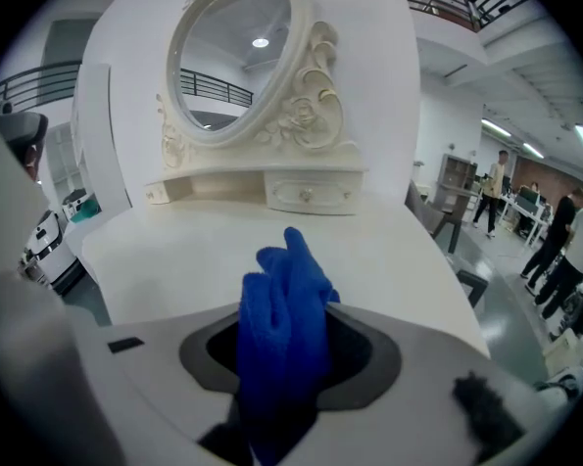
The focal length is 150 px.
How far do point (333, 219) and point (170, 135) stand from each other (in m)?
0.644

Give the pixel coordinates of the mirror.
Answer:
(236, 59)

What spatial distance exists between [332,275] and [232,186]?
0.411 meters

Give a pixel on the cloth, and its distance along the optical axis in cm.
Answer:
(283,314), 6.9 cm

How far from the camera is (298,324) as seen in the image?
70mm

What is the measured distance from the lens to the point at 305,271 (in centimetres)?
8.6

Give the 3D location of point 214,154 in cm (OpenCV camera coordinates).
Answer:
(-24.0, -24.3, 39.3)

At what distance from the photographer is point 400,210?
264mm

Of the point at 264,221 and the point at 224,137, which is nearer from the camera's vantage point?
the point at 264,221

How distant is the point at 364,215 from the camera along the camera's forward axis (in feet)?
0.827

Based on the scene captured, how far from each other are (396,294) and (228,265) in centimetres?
18.5

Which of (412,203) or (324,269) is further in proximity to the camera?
(412,203)

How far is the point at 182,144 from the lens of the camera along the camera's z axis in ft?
1.322

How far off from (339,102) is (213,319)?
15.10 inches

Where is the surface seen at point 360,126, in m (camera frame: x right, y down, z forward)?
(0.150, -0.233, 0.263)

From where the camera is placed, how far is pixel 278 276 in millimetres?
84

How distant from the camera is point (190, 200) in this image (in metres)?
0.408

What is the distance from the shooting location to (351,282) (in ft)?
0.460

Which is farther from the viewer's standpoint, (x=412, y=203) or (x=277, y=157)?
(x=412, y=203)
